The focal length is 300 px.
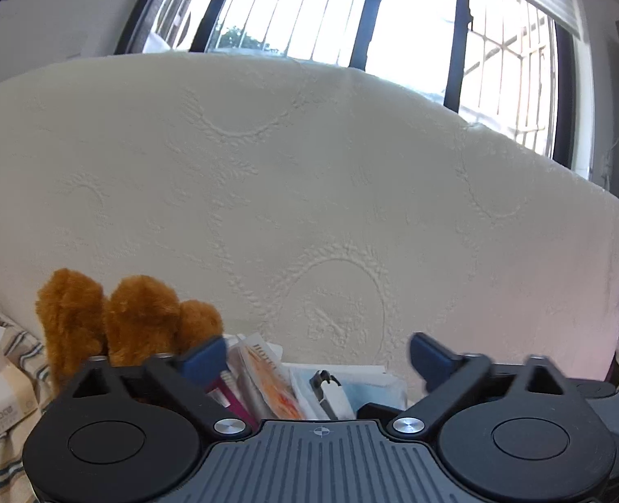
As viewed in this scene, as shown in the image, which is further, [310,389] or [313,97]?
[313,97]

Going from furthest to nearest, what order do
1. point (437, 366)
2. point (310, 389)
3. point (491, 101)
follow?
1. point (491, 101)
2. point (310, 389)
3. point (437, 366)

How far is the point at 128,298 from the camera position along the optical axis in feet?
0.527

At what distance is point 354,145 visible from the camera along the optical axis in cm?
37.8

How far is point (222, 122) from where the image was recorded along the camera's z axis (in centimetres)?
36.8

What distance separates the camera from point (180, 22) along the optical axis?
109.5cm

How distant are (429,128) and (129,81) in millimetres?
464

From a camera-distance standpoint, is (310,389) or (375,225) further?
(375,225)

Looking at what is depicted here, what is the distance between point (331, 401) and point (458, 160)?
0.354 metres

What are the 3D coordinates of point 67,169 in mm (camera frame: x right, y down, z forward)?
(-384, -135, 356)

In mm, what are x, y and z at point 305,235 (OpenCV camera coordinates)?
(-4, -20, 369)

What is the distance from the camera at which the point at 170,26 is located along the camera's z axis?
41.43 inches

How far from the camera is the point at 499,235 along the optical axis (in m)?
0.369

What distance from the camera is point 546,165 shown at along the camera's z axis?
1.245ft

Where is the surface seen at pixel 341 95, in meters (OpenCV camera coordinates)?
(0.043, -0.220, 0.385)

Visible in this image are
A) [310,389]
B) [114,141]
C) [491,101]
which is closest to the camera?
[310,389]

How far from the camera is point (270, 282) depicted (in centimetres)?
36.4

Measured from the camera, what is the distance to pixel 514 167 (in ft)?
1.235

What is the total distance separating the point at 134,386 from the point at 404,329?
341 millimetres

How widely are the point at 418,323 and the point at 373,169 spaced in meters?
0.207

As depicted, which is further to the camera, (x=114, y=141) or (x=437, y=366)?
(x=114, y=141)

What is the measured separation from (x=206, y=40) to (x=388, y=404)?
42.92 inches

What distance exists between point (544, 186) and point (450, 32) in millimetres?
818
